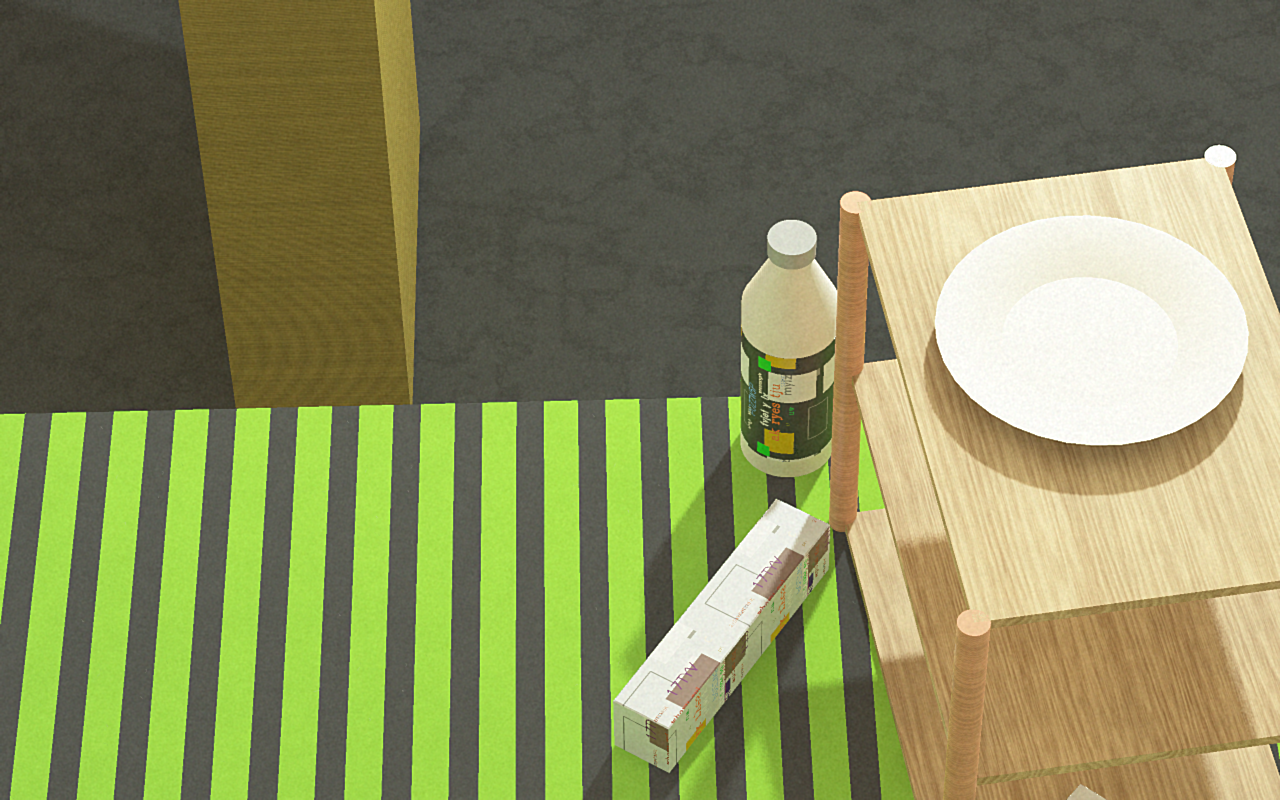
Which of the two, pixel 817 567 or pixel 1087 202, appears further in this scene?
pixel 817 567

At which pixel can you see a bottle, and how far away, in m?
(788, 357), 2.362 m

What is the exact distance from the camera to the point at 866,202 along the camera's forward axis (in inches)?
86.83

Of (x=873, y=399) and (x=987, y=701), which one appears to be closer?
(x=987, y=701)

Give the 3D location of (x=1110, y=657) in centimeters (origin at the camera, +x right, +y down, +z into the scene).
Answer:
(26.8, 14.6, 216.0)

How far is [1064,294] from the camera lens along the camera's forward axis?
2.149 metres

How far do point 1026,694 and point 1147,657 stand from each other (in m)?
0.075

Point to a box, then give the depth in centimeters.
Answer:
(721,635), 230.5 centimeters

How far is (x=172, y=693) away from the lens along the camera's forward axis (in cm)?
233.8

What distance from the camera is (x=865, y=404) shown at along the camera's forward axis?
229.0 centimetres

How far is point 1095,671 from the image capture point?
2.154 metres

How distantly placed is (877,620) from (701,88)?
1.545m

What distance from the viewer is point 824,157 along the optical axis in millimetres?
3767

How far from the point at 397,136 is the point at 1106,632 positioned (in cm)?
138.5

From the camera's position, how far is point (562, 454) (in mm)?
2463

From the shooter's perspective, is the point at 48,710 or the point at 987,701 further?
the point at 48,710

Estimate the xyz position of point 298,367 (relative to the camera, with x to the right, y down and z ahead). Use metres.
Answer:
(-0.312, -0.030, 3.473)

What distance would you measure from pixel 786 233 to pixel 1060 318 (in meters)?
0.247

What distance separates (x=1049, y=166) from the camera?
3754 millimetres
